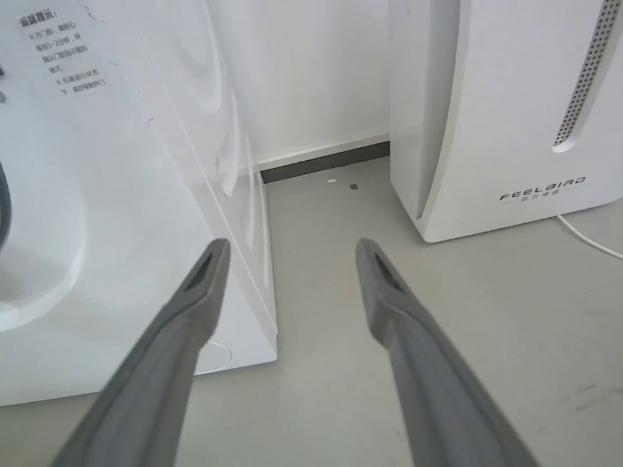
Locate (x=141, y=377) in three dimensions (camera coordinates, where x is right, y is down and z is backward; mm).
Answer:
(-34, 29, -61)

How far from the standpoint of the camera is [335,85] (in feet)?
2.381

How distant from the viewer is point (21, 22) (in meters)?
0.161

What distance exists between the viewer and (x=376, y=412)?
44.8 centimetres

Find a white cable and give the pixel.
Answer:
[621,255]

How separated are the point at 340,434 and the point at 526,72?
522 millimetres

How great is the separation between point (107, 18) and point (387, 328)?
0.739 feet

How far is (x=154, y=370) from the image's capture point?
6.3 cm

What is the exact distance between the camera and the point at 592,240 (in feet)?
1.921

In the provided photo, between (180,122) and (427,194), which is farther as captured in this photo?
(427,194)

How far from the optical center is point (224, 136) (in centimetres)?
45.6

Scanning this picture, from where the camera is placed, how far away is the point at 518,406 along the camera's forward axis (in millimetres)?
428

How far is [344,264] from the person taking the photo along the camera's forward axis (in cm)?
64.2

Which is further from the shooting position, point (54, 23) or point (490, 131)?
point (490, 131)

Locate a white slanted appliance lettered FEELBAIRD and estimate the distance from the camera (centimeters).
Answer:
(522, 117), 44.4 centimeters

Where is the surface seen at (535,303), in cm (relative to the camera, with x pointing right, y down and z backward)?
(35.3, 11.0, -52.5)

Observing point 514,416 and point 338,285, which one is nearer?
point 514,416

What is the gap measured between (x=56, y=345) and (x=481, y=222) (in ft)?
2.263

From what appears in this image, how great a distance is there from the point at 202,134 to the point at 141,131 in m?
0.118
